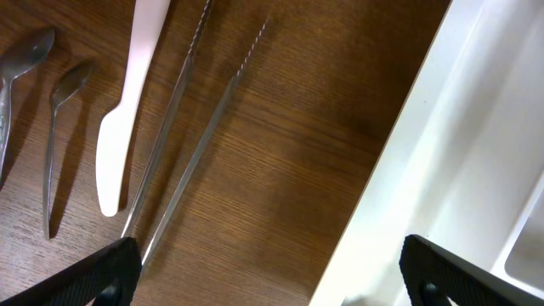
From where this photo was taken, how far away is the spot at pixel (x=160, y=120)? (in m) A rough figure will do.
Approximately 0.20 m.

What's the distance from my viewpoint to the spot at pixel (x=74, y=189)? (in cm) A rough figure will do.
Approximately 20 cm.

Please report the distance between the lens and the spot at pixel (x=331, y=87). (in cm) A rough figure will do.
Approximately 20 cm.

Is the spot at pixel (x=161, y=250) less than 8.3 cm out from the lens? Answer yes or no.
No.

